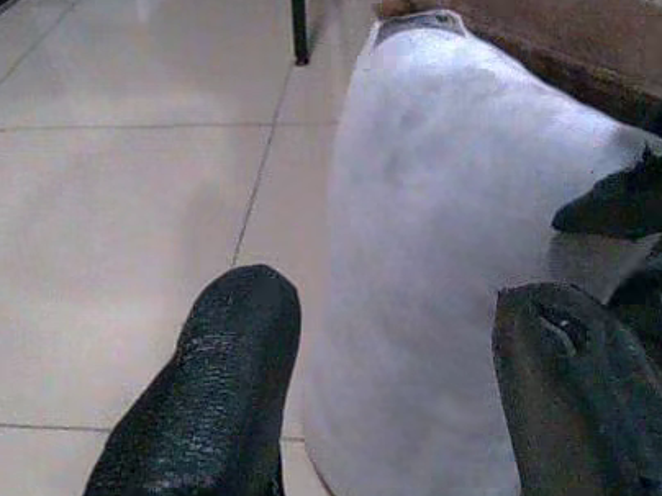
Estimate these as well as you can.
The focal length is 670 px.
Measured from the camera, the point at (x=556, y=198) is 34 centimetres away.
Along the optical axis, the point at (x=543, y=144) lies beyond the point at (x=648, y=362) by 27 centimetres.
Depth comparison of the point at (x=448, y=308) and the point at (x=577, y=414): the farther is the point at (x=448, y=308).
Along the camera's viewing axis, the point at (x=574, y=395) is 7 centimetres out.
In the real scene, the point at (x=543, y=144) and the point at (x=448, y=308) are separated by 11 centimetres, point to point.
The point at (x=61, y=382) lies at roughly 71 centimetres from the camera.
